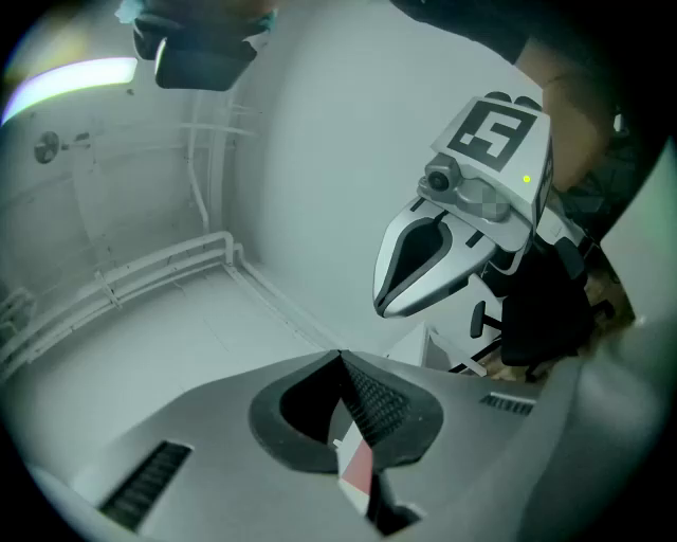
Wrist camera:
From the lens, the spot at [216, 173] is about 1587 mm away.
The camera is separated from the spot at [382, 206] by 1116 mm.
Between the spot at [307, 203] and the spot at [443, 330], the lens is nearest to the spot at [443, 330].
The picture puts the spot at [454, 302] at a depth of 1066 mm.
